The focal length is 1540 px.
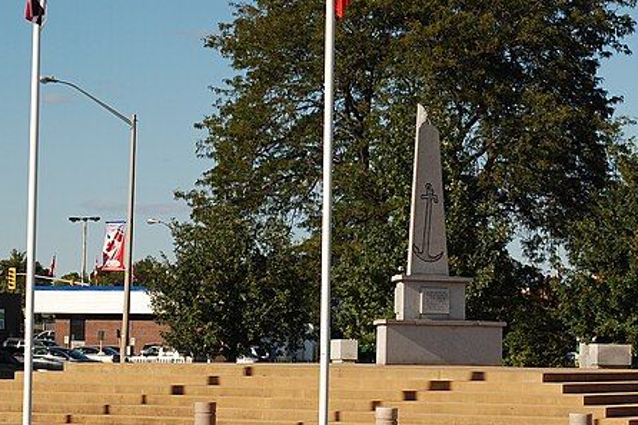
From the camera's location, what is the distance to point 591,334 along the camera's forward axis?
48523 millimetres

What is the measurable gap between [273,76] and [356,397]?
23443 mm

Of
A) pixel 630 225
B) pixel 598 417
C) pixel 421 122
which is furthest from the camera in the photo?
pixel 630 225

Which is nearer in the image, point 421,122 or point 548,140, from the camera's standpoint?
point 421,122

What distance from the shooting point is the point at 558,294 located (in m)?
49.6

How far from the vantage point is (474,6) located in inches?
2031

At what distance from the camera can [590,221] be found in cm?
4873

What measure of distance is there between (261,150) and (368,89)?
14.2 ft

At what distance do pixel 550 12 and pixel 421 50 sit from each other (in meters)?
5.10

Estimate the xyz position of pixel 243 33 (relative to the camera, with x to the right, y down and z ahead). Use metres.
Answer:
(-2.67, -6.37, 54.90)

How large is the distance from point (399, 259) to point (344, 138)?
681cm

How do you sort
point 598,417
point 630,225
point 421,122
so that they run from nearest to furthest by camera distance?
point 598,417
point 421,122
point 630,225

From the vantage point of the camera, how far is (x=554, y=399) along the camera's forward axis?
29605 mm

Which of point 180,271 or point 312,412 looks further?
point 180,271

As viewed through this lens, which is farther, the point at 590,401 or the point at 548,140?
the point at 548,140

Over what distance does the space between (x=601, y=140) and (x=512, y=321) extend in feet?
22.5

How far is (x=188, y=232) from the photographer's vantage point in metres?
54.8

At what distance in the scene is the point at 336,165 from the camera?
5264cm

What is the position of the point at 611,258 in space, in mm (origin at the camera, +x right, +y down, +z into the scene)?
(9151, 1441, 47733)

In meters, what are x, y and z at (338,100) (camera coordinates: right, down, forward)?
(0.68, -3.93, 54.07)

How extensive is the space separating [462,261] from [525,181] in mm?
3563

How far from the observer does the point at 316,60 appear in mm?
52640

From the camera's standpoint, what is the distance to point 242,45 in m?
54.7
